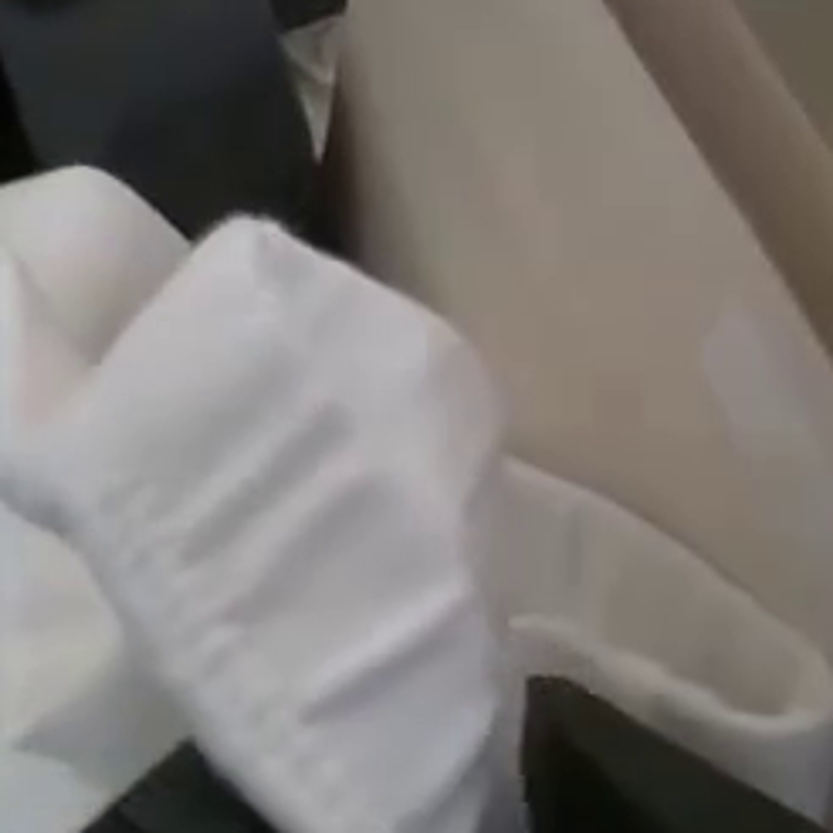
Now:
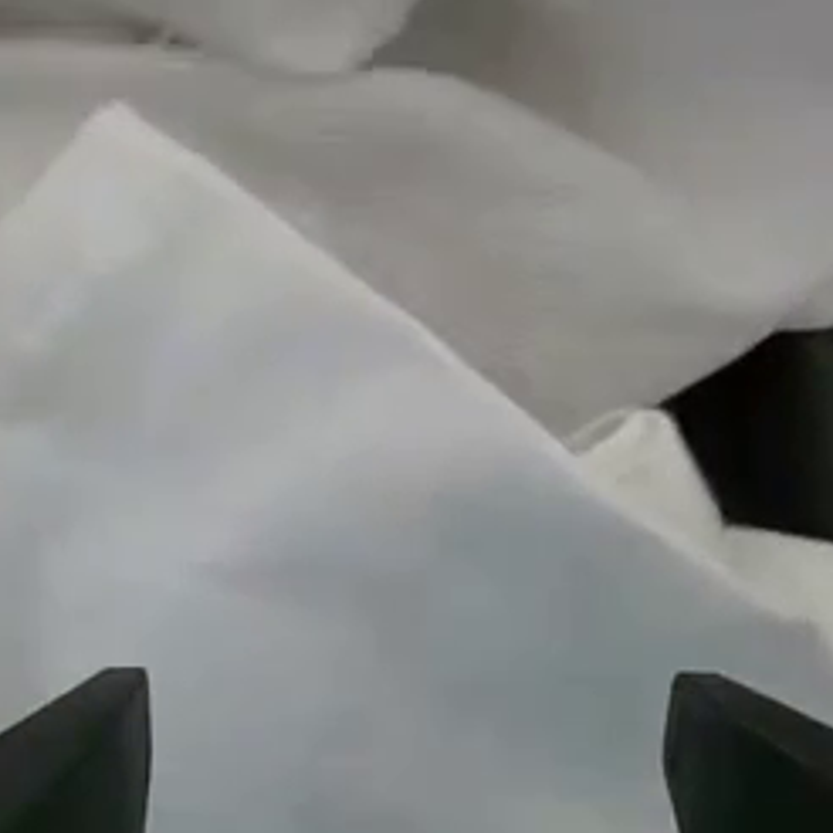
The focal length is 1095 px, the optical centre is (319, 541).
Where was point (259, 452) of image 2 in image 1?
out of view
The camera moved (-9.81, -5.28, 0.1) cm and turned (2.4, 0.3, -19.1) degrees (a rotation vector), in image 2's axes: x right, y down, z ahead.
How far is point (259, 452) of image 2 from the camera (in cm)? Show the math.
In image 1: out of view, so can't triangulate
Depth by eye: about 13.1 cm
